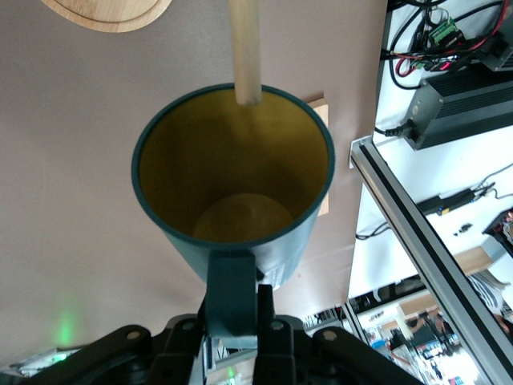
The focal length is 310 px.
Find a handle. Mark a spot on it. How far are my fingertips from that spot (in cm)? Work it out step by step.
Where the fingertips would meet: at (239, 313), depth ≈ 16.4 cm
Handle: at (244, 34), depth ≈ 11.1 cm
Ahead = object depth − fingertip depth = 11.1 − 16.4 = -5.3 cm
Right of the fingertips ≈ 0.5 cm
Down from the fingertips ≈ -12.1 cm
Straight-line distance = √(ahead² + right² + down²) = √((-5.3)² + 0.5² + (-12.1)²) = 13.2 cm
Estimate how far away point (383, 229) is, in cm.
95.3
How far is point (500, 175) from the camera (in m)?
0.905
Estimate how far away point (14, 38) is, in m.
0.291
